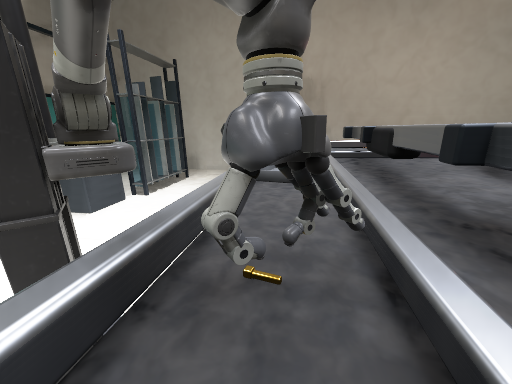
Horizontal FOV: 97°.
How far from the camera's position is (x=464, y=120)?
508.2 cm

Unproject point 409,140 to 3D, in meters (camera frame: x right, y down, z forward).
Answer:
(0.497, -0.167, 0.728)

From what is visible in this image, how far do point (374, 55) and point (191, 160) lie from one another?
5289mm

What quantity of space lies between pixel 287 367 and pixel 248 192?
6.22 inches

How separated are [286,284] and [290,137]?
0.654ft

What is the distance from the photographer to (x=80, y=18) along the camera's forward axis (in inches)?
16.59

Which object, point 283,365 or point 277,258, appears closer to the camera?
point 283,365

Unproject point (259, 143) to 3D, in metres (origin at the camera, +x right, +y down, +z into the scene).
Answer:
(0.003, -0.042, 0.195)

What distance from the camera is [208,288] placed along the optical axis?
0.967 feet

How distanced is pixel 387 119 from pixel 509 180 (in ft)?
17.57

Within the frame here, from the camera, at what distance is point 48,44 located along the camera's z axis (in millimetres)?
4979

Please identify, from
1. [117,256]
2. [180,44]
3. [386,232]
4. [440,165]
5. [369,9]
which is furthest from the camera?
[180,44]

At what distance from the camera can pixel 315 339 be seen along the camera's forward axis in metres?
0.22

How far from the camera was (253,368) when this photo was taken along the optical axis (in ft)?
0.64

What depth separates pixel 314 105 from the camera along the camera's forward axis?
18.336 feet

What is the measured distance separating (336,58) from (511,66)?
3.52 m

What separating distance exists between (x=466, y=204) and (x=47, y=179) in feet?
3.55

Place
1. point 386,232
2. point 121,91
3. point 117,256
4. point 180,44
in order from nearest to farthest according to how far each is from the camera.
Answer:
point 117,256, point 386,232, point 180,44, point 121,91

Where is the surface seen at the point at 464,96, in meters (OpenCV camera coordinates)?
(4.606, -2.110, 4.963)

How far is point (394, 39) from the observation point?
4.93 m

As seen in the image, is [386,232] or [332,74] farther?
[332,74]

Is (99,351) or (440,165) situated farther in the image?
(440,165)

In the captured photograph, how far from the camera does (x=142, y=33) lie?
19.385 ft
